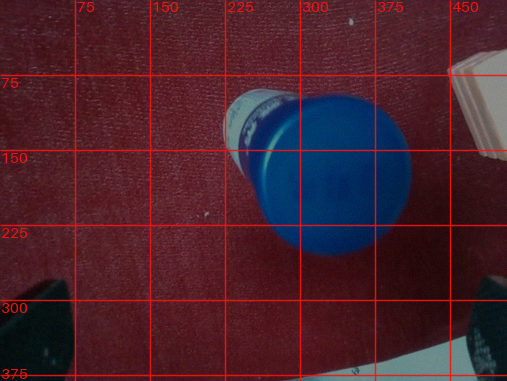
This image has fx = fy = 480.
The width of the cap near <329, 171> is 4.9 centimeters.
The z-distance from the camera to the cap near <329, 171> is 14.8 centimeters.
